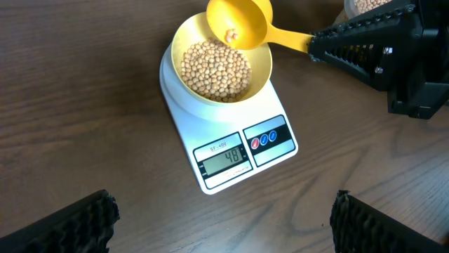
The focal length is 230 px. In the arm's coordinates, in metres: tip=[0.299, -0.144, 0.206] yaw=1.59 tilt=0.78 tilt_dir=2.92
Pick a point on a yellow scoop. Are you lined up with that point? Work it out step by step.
Yellow scoop: at (242, 15)
Going straight down, the gripper lands at: (187, 199)
Error right in the image ≈ 0.036 m
Error up in the image ≈ 0.180 m
Image right, in the arm's axes = (cos(yaw), sin(yaw)) = (cos(1.59), sin(1.59)) = (-0.019, 1.000)
Image up, in the arm's axes = (-sin(yaw), cos(yaw)) = (-1.000, -0.019)
Move = error right × image right + error up × image up = 0.036 × (-0.019, 1.000) + 0.180 × (-1.000, -0.019) = (-0.181, 0.033) m
Goal = tip + move = (0.299, -0.144) + (-0.181, 0.033) = (0.118, -0.111) m
Distance to move = √((-0.181)² + 0.033²) = 0.184 m
Lined up (within 0.02 m)? 0.184 ≥ 0.02, so no
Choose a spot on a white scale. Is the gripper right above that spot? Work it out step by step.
White scale: at (239, 140)
Going straight down, the gripper lands at: (187, 199)
Error right in the image ≈ 0.064 m
Error up in the image ≈ 0.077 m
Image right, in the arm's axes = (cos(yaw), sin(yaw)) = (cos(1.59), sin(1.59)) = (-0.019, 1.000)
Image up, in the arm's axes = (-sin(yaw), cos(yaw)) = (-1.000, -0.019)
Move = error right × image right + error up × image up = 0.064 × (-0.019, 1.000) + 0.077 × (-1.000, -0.019) = (-0.078, 0.063) m
Goal = tip + move = (0.299, -0.144) + (-0.078, 0.063) = (0.221, -0.081) m
Distance to move = √((-0.078)² + 0.063²) = 0.100 m
Lined up (within 0.02 m)? 0.100 ≥ 0.02, so no
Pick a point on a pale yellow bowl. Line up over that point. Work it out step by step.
Pale yellow bowl: at (193, 32)
Going straight down, the gripper lands at: (187, 199)
Error right in the image ≈ -0.007 m (as if seen from straight overhead; perspective puts the point's pixel right of the landing spot)
Error up in the image ≈ 0.197 m
Image right, in the arm's axes = (cos(yaw), sin(yaw)) = (cos(1.59), sin(1.59)) = (-0.019, 1.000)
Image up, in the arm's axes = (-sin(yaw), cos(yaw)) = (-1.000, -0.019)
Move = error right × image right + error up × image up = -0.007 × (-0.019, 1.000) + 0.197 × (-1.000, -0.019) = (-0.197, -0.011) m
Goal = tip + move = (0.299, -0.144) + (-0.197, -0.011) = (0.102, -0.155) m
Distance to move = √((-0.197)² + (-0.011)²) = 0.197 m
Lined up to begin with (within 0.02 m)? 0.197 ≥ 0.02, so no
